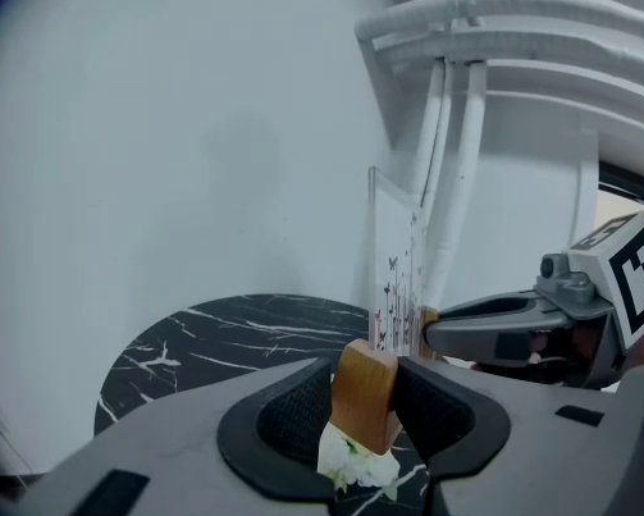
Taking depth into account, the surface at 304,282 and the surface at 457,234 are sixty-seven centimetres apart.
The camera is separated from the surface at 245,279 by sixty-seven centimetres.
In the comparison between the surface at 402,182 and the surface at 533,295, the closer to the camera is the surface at 533,295.
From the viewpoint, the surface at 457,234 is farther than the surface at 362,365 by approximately fifty-five centimetres.
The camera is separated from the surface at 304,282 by eighty-five centimetres.
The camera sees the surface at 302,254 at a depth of eighty-one centimetres.
